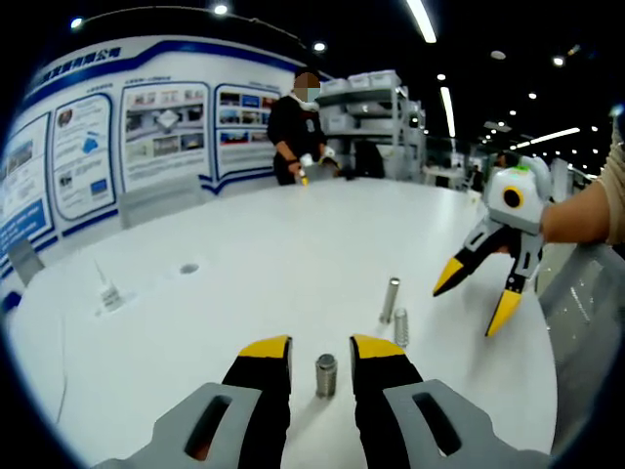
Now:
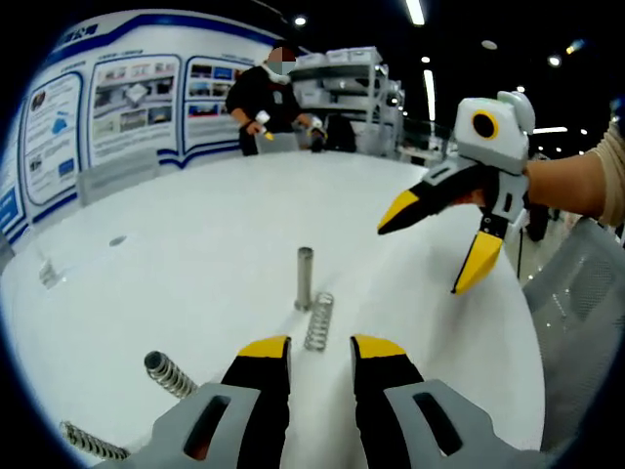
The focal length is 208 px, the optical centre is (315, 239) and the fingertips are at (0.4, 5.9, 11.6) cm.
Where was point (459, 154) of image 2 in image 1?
[490, 218]
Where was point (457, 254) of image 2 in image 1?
[488, 287]
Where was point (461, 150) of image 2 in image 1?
[492, 215]
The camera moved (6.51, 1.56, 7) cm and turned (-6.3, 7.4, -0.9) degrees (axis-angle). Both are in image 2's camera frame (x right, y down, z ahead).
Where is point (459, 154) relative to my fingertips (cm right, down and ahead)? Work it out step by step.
Same point in image 1: (490, 218)
Lens distortion: too large to triangulate
Depth by eye ≈ 16.6 cm
Right of the camera ≈ 15.0 cm
Down from the camera ≈ -8.8 cm
From the fingertips = (right, down, depth) − fingertips = (15.0, -8.8, 16.6) − (0.4, 5.9, 11.6) = (14.6, -14.7, 5.0) cm
Would closing now pinch that exact spot? no
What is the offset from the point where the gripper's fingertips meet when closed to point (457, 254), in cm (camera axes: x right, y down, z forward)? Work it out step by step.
Same point in image 1: (488, 287)
Lens distortion: too large to triangulate
Depth by eye ≈ 26.6 cm
Right of the camera ≈ 21.8 cm
Down from the camera ≈ 2.4 cm
From the fingertips = (right, down, depth) − fingertips = (21.8, 2.4, 26.6) − (0.4, 5.9, 11.6) = (21.4, -3.5, 15.0) cm
Would closing now pinch that exact spot? no
